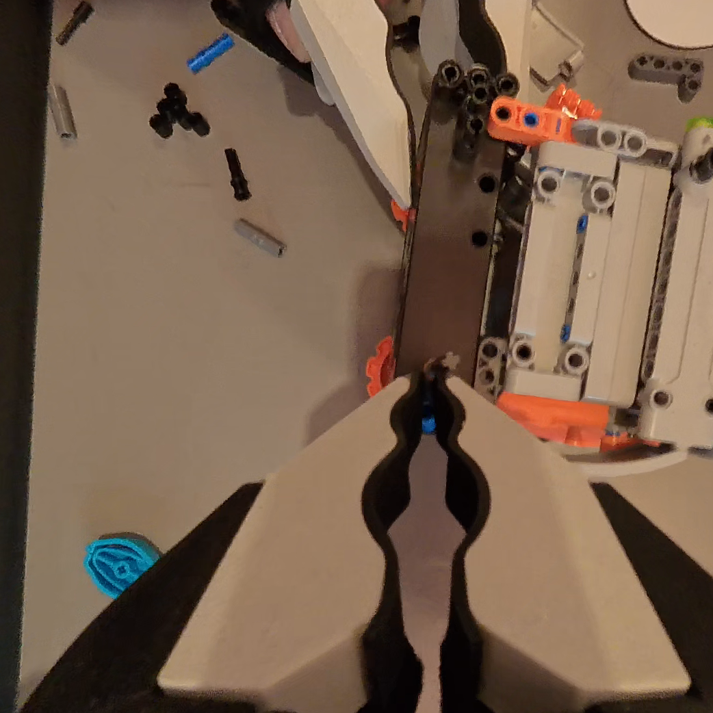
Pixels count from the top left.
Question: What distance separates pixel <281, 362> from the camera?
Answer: I'd estimate 0.269 meters.

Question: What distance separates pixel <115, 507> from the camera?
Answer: I'd estimate 0.269 meters.

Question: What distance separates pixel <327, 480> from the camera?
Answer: I'd estimate 0.095 meters.

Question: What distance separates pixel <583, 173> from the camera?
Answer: I'd estimate 0.162 meters.

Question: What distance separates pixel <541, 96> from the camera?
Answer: I'd estimate 0.268 meters.

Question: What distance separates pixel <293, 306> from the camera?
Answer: I'd estimate 0.272 meters.

